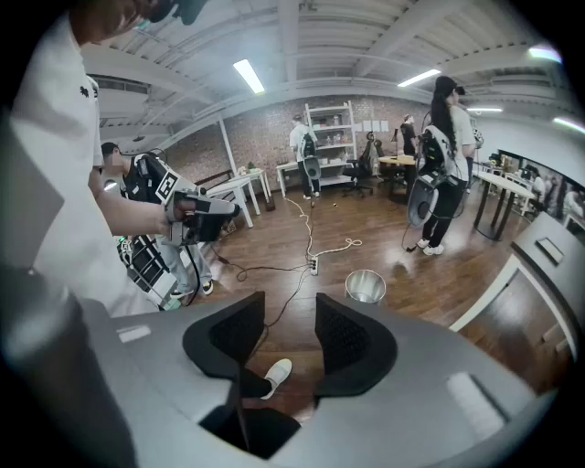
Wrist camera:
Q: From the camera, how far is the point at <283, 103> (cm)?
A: 262.0 cm.
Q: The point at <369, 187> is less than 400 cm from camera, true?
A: Yes.
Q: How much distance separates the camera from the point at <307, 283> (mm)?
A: 1019 mm.
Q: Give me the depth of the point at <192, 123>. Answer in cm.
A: 282.4 cm.
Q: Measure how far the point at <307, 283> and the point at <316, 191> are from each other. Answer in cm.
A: 197.7 cm.
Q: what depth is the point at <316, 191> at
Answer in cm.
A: 258.3 cm.
